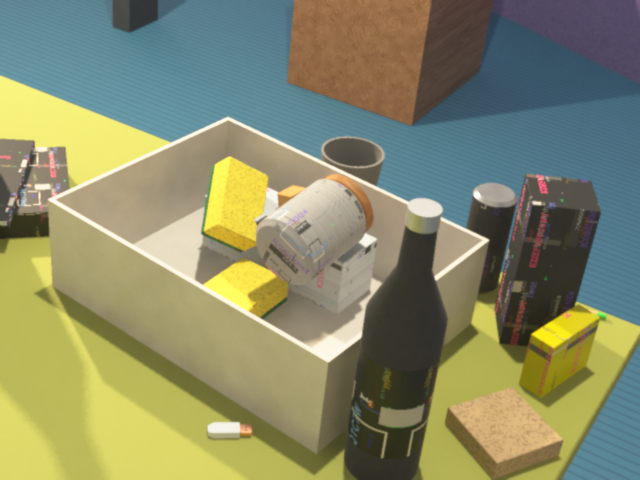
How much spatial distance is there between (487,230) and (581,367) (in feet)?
0.635

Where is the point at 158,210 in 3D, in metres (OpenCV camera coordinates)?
(-0.205, -0.037, 1.379)

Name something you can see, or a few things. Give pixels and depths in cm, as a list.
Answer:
- jar (314,229): 117.7 cm
- can (492,226): 129.3 cm

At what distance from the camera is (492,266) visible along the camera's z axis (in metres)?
1.327

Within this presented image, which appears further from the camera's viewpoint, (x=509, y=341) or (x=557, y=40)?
(x=557, y=40)

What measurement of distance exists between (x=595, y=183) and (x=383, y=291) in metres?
2.583

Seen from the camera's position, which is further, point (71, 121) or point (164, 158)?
point (71, 121)

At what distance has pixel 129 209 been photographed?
133.2cm

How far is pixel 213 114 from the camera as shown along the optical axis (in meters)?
3.558

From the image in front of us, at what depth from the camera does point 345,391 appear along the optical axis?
1.088 meters

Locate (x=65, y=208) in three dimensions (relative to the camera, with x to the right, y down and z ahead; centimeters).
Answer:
(-28.3, -3.5, 120.6)

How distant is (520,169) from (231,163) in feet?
7.442

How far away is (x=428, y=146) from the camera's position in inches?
138.34

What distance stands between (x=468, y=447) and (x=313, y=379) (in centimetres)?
18.9

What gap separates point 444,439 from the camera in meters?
1.129

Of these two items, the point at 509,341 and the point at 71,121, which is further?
the point at 71,121

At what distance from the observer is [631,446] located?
2421 millimetres

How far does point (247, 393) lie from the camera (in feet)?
3.698
